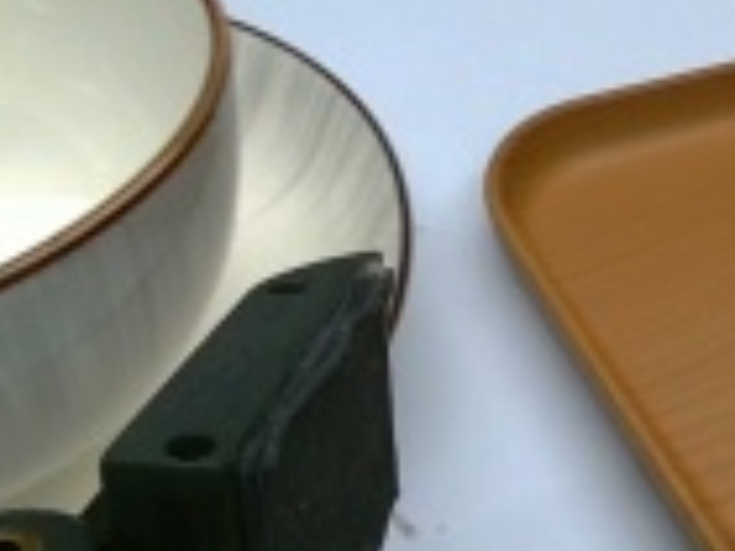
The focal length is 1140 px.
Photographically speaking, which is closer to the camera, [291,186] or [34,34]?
[34,34]

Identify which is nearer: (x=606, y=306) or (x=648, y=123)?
(x=606, y=306)

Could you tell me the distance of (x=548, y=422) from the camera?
0.203 m

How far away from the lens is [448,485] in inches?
7.65

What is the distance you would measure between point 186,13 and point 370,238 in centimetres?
5.1

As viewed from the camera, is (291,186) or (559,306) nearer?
(559,306)

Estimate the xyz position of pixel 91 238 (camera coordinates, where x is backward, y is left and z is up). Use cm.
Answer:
(-14.1, 3.0, 0.4)

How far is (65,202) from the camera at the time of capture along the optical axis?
20.7cm

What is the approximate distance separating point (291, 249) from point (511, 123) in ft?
0.227

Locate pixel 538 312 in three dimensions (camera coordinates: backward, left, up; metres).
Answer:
(-0.224, -0.034, -0.007)

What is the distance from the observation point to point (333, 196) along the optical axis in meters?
0.227

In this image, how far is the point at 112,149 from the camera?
20.1cm

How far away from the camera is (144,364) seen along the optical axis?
6.50 inches

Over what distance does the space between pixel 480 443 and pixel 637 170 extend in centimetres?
8.1

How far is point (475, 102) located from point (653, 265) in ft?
0.237

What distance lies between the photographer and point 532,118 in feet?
0.811

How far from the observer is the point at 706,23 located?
0.298 m

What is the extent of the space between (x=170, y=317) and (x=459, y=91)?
0.133 meters

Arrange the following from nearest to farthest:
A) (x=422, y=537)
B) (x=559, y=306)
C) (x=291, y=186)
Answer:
(x=422, y=537) → (x=559, y=306) → (x=291, y=186)

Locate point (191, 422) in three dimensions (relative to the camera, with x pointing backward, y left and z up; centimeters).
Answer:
(-7.9, 1.1, -1.0)

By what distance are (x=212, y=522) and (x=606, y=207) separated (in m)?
0.179

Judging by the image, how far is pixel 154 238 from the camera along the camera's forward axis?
0.499 feet

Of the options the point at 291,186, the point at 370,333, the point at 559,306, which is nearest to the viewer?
the point at 370,333
